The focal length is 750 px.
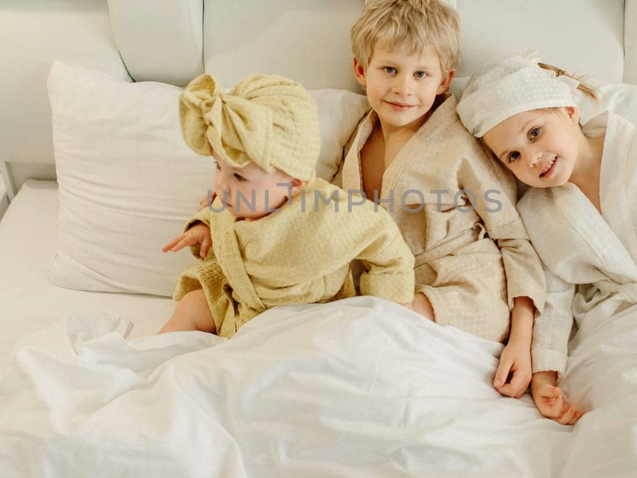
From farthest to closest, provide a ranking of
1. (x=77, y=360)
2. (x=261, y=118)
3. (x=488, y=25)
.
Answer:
1. (x=488, y=25)
2. (x=77, y=360)
3. (x=261, y=118)

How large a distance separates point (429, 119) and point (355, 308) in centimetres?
41

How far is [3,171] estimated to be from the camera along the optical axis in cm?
179

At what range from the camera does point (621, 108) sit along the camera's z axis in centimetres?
138

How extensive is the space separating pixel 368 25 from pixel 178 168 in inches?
17.9

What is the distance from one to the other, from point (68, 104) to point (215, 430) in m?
0.75

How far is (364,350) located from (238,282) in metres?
0.24

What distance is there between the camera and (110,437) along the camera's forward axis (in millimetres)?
1042

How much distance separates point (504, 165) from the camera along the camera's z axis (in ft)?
4.55

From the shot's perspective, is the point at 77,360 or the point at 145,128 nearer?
the point at 77,360

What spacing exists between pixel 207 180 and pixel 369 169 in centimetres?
31

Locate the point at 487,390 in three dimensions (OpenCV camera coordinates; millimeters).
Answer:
(271, 241, 1208)

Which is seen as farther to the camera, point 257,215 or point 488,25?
point 488,25

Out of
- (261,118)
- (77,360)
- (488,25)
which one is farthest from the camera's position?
(488,25)

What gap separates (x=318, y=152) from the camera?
1.13m

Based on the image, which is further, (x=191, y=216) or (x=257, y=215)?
(x=191, y=216)

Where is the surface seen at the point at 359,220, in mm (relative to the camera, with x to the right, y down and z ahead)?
(64, -29, 1157)

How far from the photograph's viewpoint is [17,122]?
164 cm

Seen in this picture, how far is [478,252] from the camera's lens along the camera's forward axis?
134 centimetres

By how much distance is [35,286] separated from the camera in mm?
1554

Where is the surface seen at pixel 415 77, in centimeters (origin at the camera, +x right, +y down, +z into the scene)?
(17, -28, 131)

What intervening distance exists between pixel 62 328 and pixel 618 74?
1118 mm

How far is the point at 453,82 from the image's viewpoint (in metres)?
1.44
